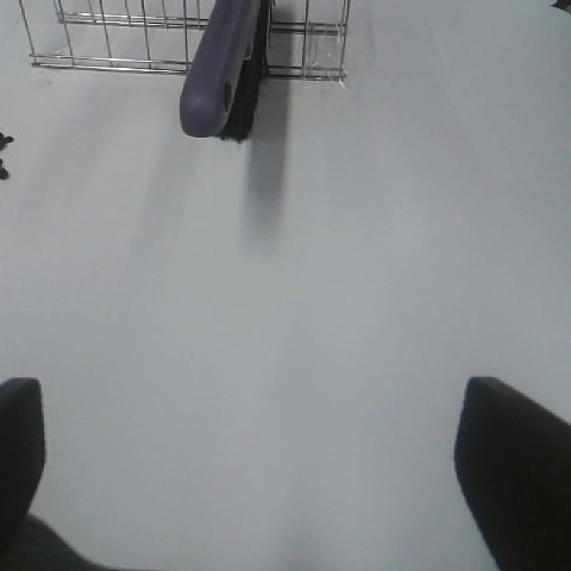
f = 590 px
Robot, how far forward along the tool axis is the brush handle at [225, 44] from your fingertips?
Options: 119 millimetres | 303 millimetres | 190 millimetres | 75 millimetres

303 millimetres

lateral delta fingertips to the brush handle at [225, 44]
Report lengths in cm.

Left: 1.0 centimetres.

